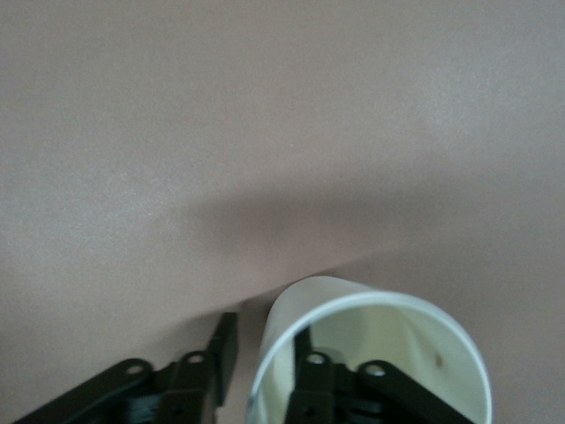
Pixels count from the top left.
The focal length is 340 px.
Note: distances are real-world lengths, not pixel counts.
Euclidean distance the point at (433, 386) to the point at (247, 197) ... 12.4 centimeters
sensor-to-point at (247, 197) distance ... 18.3 centimeters
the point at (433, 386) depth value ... 14.7 centimeters
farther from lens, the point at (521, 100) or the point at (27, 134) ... the point at (521, 100)
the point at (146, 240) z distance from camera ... 17.8 centimeters
